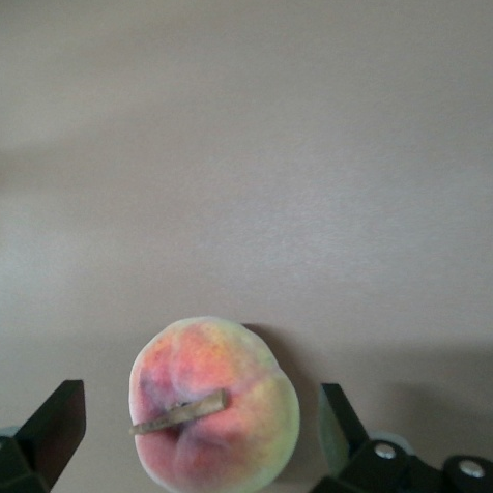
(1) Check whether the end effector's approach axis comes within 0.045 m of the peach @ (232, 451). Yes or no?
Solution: yes
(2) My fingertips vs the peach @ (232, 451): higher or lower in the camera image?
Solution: higher
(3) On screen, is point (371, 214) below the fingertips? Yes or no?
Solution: no
